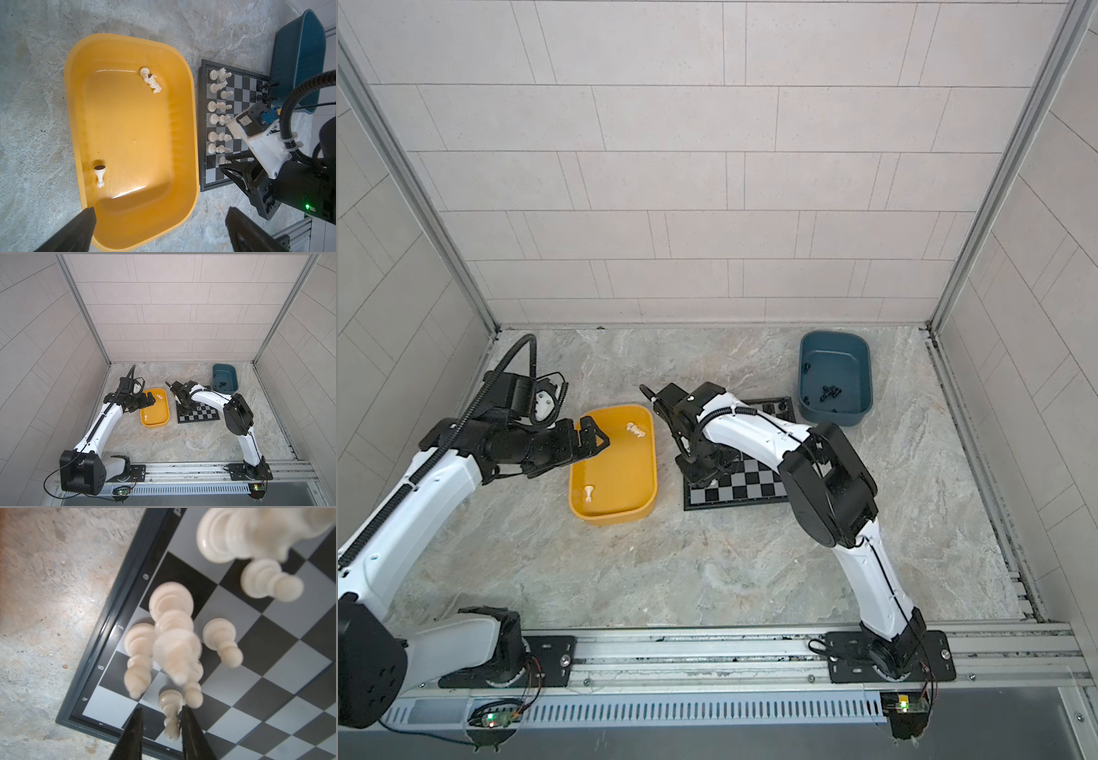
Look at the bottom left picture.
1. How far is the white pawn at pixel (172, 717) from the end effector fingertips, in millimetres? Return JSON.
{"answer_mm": 7}
